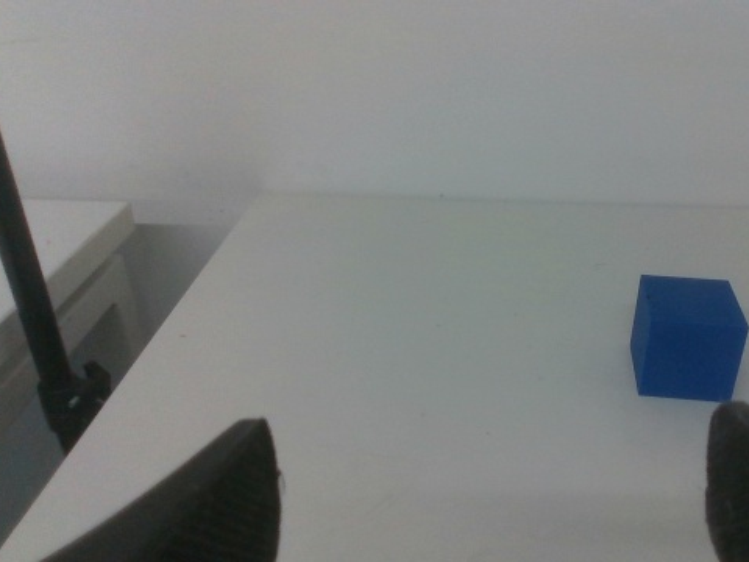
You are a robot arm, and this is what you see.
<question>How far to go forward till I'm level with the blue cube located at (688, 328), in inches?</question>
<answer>9.1 in</answer>
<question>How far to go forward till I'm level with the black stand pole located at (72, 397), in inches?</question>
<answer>10.6 in</answer>
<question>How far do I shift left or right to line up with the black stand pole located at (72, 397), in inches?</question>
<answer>Left: 9.5 in</answer>
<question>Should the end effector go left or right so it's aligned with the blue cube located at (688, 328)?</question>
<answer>Right</answer>
